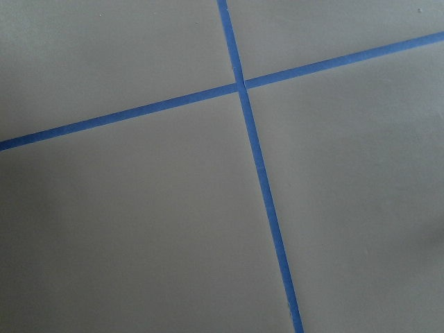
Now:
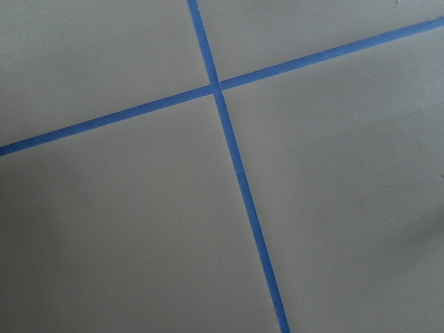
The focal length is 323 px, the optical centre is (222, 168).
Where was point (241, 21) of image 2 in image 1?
[268, 23]
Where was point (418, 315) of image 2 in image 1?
[429, 316]
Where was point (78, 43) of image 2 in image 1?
[110, 37]
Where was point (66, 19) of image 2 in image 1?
[100, 14]
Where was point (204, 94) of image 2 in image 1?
[229, 91]
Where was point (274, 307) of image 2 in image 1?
[288, 302]
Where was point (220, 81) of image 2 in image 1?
[245, 80]
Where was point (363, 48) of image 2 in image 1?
[385, 54]
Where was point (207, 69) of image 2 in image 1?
[233, 67]
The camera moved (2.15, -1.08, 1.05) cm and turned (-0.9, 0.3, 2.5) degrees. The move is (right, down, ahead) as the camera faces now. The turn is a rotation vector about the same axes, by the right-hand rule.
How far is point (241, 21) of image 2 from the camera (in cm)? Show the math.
Match in image 1: (268, 23)
Lens distortion: small
With the camera's turn undone = (268, 23) rotated by (0.9, -0.3, -2.5) degrees = (260, 15)
Disparity in x = 260 - 241 = 19 px
Pixels from centre = 260 - 222 = 38 px
Depth = (focal length · move right - pixels from centre · move ahead) / disparity = (323 · 2.15 - 38 · 1.05) / 19 = (694.45 - 39.9) / 19 = 654.55 / 19 = 34.4 cm
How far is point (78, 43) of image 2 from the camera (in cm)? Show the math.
Match in image 1: (110, 37)
Lens distortion: small
With the camera's turn undone = (110, 37) rotated by (0.9, -0.3, -2.5) degrees = (102, 36)
Disparity in x = 102 - 78 = 24 px
Pixels from centre = 102 - 222 = -120 px
Depth = (focal length · move right - pixels from centre · move ahead) / disparity = (323 · 2.15 - (-120) · 1.05) / 24 = (694.45 - (-126)) / 24 = 820.45 / 24 = 34.2 cm
